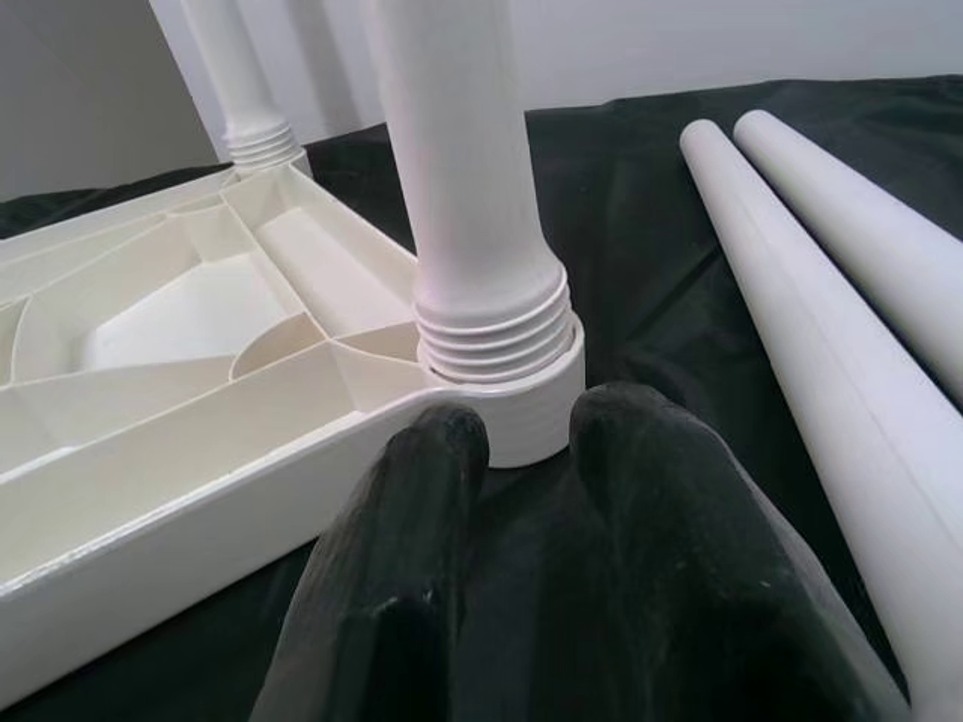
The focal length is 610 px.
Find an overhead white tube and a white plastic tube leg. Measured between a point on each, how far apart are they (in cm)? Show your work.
Overhead white tube: pixel (880, 429), depth ≈ 12.4 cm
White plastic tube leg: pixel (492, 309), depth ≈ 15.2 cm
Offset across the image ≈ 8.3 cm
Depth offset = 15.2 − 12.4 = 2.8 cm
Total distance = √(offset across the image² + depth offset²) = √(8.3² + 2.8²) = 8.8 cm
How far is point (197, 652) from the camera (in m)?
0.141
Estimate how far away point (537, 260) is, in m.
0.156
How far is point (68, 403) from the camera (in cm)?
20.7
